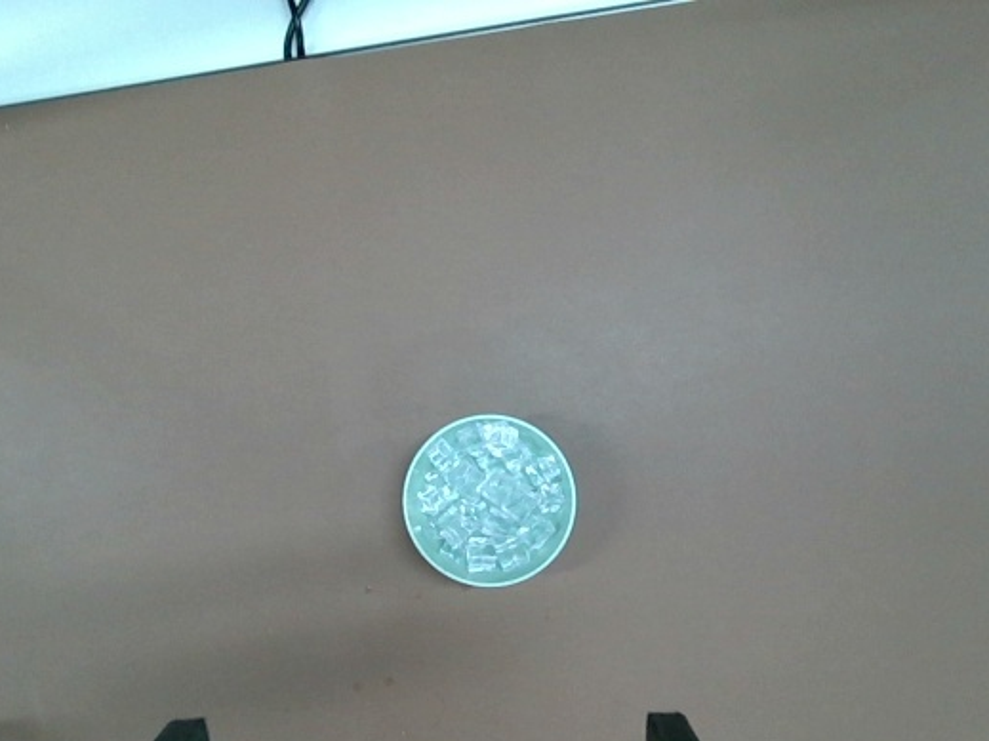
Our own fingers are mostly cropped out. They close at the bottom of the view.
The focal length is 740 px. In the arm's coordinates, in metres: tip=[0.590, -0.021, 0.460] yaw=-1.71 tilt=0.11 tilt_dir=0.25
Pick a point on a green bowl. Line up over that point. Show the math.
Green bowl: pixel (488, 494)
Going straight down, the gripper lands at: (483, 528)
Offset right in the picture: about 0.004 m
Offset up in the picture: about 0.028 m
Picture right, in the arm's axes = (cos(yaw), sin(yaw)) = (cos(-1.71), sin(-1.71)) = (-0.139, -0.990)
Picture up, in the arm's axes = (-sin(yaw), cos(yaw)) = (0.990, -0.139)
Move = offset right * picture right + offset up * picture up = 0.004 * (-0.139, -0.990) + 0.028 * (0.990, -0.139) = (0.027, -0.008) m
New position = tip + move = (0.590, -0.021) + (0.027, -0.008) = (0.617, -0.029) m
Distance to move = sqrt(0.027^2 + (-0.008)^2) = 0.028 m
Lined up to begin with (within 0.02 m)? 0.028 >= 0.02, so no
